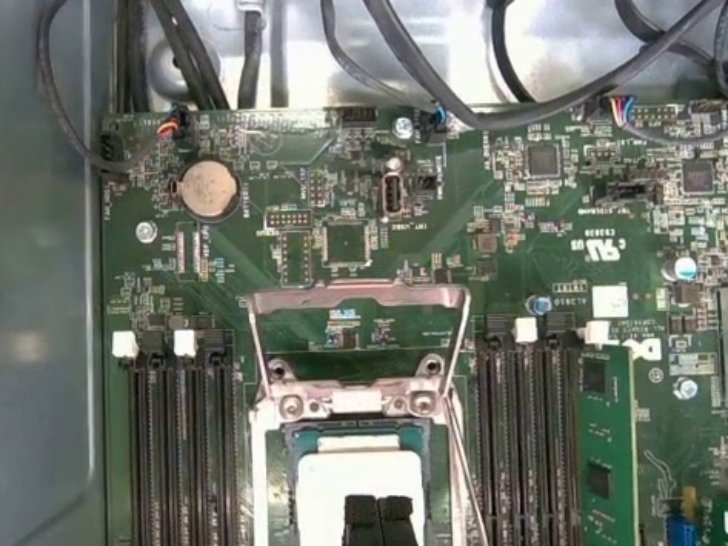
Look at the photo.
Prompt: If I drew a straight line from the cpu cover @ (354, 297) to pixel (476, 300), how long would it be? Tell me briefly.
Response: The distance from the cpu cover @ (354, 297) to pixel (476, 300) is 44mm.

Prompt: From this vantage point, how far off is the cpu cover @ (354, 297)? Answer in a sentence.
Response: The range from the camera to the cpu cover @ (354, 297) is 220mm.

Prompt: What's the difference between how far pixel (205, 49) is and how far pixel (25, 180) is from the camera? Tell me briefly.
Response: Depth-wise, pixel (205, 49) exceeds pixel (25, 180) by 68mm.

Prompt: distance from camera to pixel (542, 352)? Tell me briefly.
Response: The picture puts pixel (542, 352) at a depth of 218mm.

